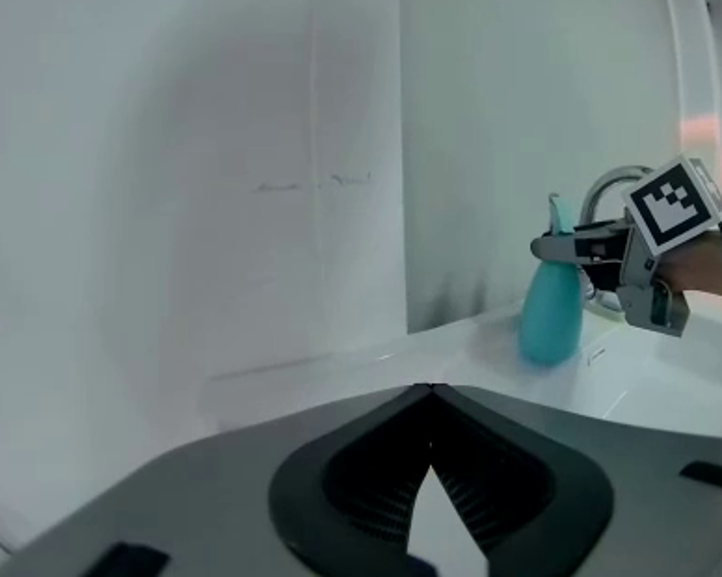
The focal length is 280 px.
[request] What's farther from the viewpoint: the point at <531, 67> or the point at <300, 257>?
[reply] the point at <531, 67>
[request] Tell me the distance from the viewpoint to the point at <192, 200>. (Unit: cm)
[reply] ~24.7 centimetres
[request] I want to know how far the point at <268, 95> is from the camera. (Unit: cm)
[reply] ~23.0 centimetres
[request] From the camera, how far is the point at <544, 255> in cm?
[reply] ~26.0 centimetres
